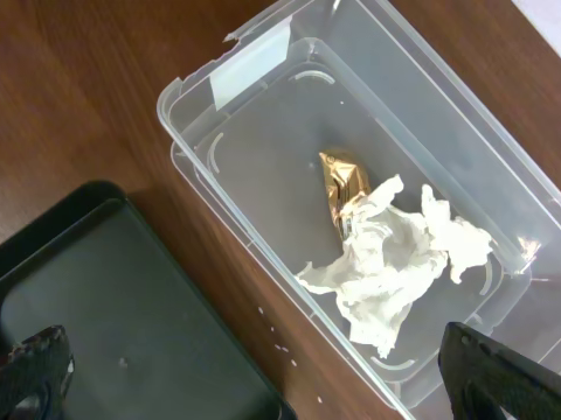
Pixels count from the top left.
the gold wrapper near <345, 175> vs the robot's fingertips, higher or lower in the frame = Higher.
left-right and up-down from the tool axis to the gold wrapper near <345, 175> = Right by 0.075 m / down by 0.046 m.
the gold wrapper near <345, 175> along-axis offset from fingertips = 0.242 m.
